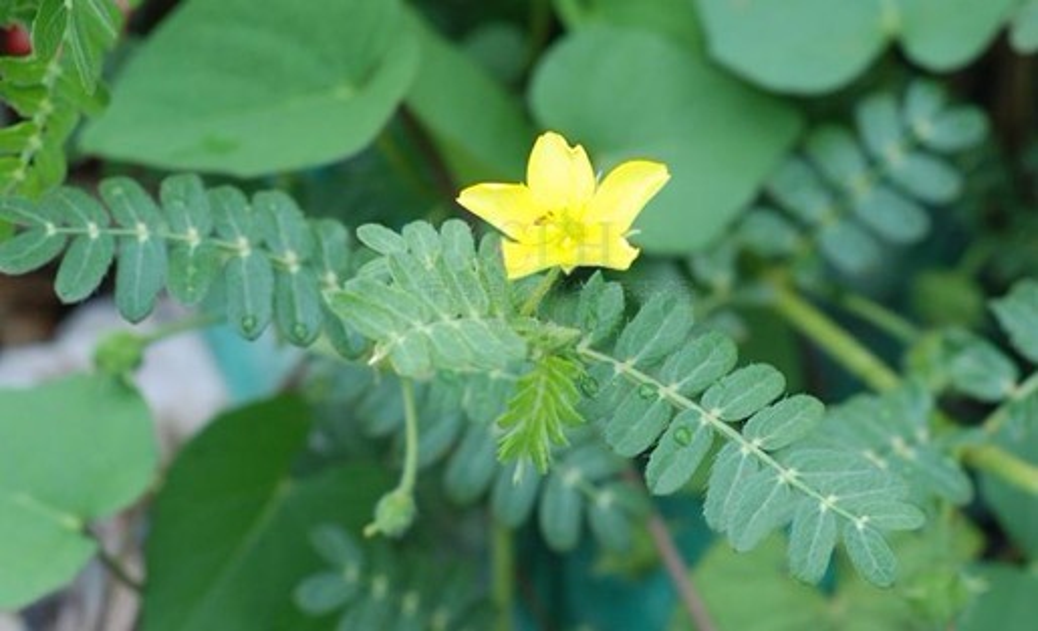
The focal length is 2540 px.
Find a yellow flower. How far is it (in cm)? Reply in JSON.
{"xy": [567, 210], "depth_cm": 27.7}
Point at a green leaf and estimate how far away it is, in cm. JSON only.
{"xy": [664, 125], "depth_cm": 40.5}
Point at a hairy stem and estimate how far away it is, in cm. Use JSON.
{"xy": [718, 428], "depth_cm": 28.6}
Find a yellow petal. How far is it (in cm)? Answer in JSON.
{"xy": [502, 206], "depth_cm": 27.8}
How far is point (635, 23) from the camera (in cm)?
41.6
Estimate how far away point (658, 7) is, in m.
0.417
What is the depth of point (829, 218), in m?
0.409
